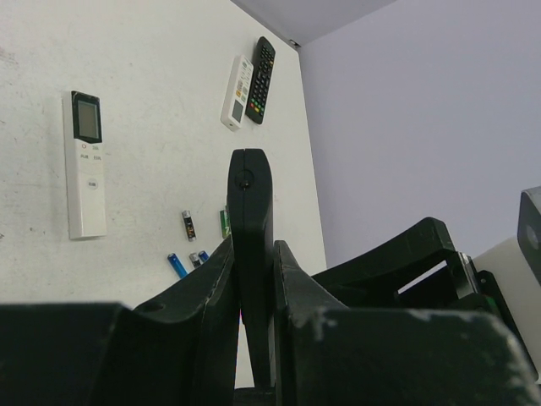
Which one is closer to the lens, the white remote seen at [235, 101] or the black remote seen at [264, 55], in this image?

The white remote is nearer.

